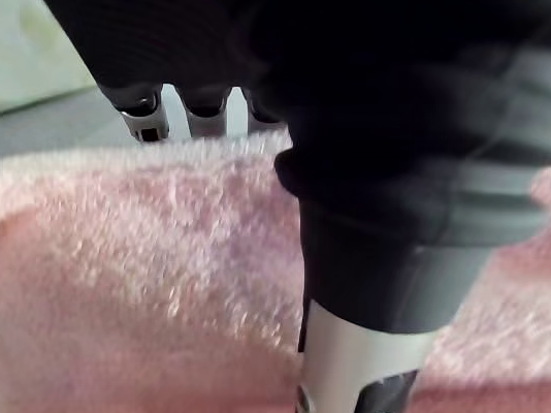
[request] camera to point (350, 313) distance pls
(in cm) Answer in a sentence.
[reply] From the viewpoint of this photo, point (350, 313) is 6.5 centimetres away.
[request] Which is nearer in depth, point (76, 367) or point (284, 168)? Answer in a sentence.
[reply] Between point (76, 367) and point (284, 168), the lens is nearest to point (284, 168).
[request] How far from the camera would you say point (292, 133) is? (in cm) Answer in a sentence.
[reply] Measured from the camera, point (292, 133) is 6.8 centimetres away.
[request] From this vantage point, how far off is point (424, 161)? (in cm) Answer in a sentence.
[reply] The camera sees point (424, 161) at a depth of 5.3 centimetres.
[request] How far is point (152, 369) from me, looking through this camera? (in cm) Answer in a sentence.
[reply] Along the camera's viewing axis, point (152, 369) is 11.5 centimetres out.
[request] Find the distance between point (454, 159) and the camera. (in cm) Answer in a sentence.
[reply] The z-distance from the camera to point (454, 159) is 5.2 centimetres.
